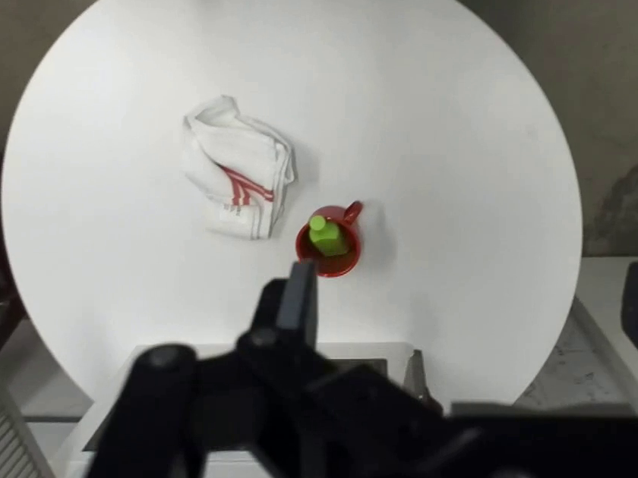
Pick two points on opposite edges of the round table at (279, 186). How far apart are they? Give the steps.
Actual span ≈ 63.1 cm
Edge pixels: (4, 225), (568, 147)
Span in pixels = √((568 - 4)² + (225 - 147)²) = 569 px
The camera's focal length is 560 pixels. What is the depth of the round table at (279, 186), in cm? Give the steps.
Distance = focal length · actual span / span in pixels = 560 · 63.1 / 569 = 62.1 cm
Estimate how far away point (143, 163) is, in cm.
59.7
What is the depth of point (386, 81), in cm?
55.7
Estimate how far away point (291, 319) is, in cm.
12.7
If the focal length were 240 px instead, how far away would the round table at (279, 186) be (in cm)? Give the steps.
Distance = focal length · actual span / span in pixels = 240 · 63.1 / 569 = 26.6 cm
